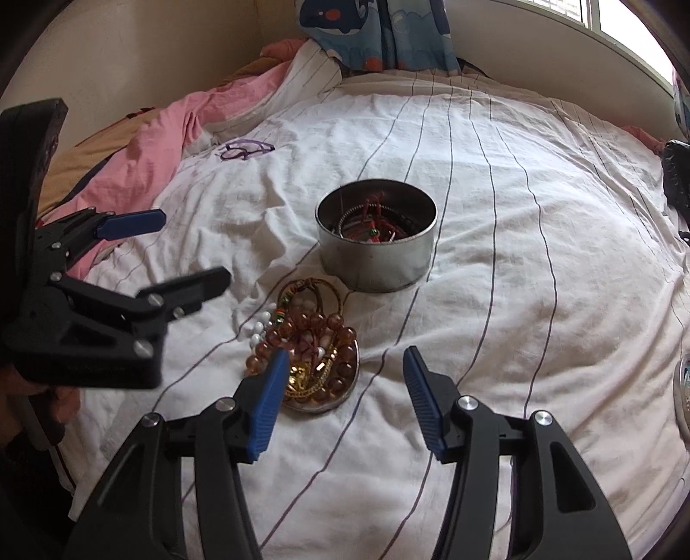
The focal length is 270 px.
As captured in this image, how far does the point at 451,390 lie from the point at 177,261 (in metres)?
0.28

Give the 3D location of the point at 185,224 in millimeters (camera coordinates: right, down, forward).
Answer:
(-199, -80, 278)

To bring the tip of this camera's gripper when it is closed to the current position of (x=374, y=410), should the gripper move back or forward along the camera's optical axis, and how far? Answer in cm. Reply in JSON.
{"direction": "forward", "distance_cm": 1.9}

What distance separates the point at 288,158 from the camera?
34.9cm

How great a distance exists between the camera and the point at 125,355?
0.06m

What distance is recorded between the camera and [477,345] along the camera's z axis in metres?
0.15

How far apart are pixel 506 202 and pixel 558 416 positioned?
0.744 feet

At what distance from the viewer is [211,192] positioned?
0.30 metres

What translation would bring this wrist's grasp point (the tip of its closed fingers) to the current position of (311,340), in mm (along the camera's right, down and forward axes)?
(-24, -3, 43)

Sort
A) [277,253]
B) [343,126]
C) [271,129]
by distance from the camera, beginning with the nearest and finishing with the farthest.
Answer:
[277,253]
[343,126]
[271,129]

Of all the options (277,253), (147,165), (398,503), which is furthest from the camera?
(147,165)

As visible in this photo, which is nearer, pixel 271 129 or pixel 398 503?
pixel 398 503

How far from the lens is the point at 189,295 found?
0.354 feet

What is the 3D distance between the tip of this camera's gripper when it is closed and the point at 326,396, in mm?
41

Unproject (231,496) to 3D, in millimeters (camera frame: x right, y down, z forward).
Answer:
(-26, 46, 42)

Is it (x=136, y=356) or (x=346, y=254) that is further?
(x=346, y=254)

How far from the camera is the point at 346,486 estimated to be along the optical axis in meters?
0.11

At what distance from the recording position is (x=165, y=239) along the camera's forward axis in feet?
0.90

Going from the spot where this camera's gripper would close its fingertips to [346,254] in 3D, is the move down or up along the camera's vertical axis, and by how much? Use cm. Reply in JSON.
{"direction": "up", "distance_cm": 6.1}

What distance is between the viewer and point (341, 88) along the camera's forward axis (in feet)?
2.08

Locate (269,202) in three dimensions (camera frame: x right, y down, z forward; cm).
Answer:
(-8.1, -9.2, 26.4)

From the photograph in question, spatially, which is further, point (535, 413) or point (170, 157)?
point (170, 157)

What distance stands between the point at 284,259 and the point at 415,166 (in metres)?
0.23

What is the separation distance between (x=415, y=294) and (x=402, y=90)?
27.24 inches

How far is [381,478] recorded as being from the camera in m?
0.12

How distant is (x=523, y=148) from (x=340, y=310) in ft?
1.55

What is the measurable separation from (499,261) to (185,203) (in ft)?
1.23
